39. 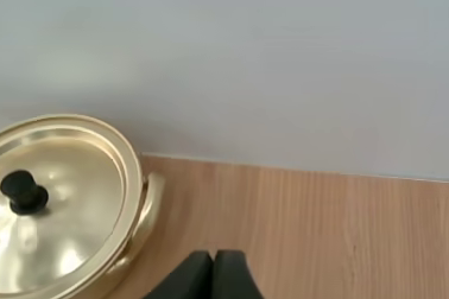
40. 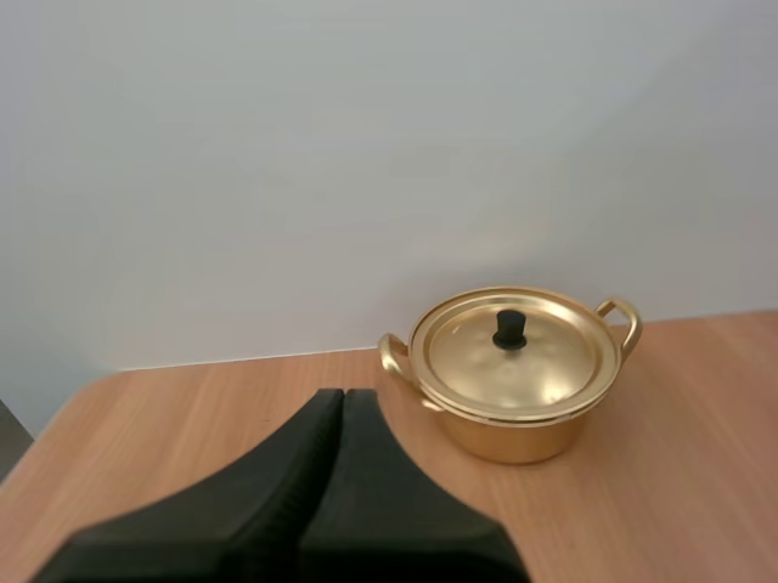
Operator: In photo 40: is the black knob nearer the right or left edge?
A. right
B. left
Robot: A
